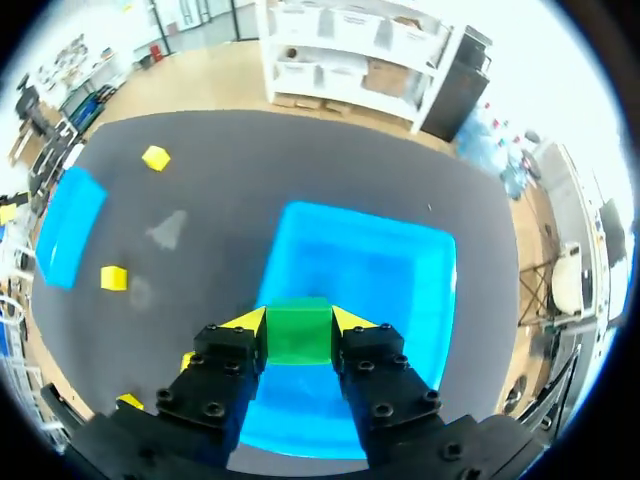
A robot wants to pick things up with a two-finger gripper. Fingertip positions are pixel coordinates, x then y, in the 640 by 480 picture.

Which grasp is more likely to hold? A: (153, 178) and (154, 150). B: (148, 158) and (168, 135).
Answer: A

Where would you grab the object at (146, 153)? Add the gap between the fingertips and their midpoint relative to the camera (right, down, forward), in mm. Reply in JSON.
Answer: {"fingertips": [[147, 174], [167, 148]], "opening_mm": 58, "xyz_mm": [-261, -127, 285]}

